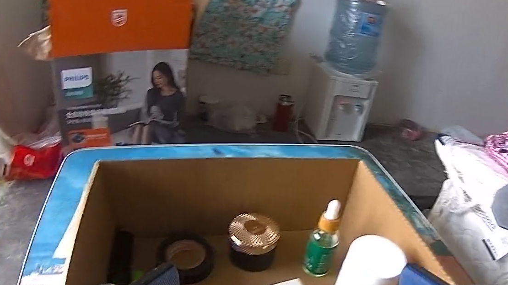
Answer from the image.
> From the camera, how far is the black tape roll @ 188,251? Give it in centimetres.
Roughly 38.5 centimetres.
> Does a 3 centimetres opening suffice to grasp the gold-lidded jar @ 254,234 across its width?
No
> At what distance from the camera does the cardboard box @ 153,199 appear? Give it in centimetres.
The camera is 37.5 centimetres from the cardboard box @ 153,199.
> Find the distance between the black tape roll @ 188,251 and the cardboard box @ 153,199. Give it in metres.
Best guess: 0.074 metres.
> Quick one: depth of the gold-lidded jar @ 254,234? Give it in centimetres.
38.0 centimetres, roughly.
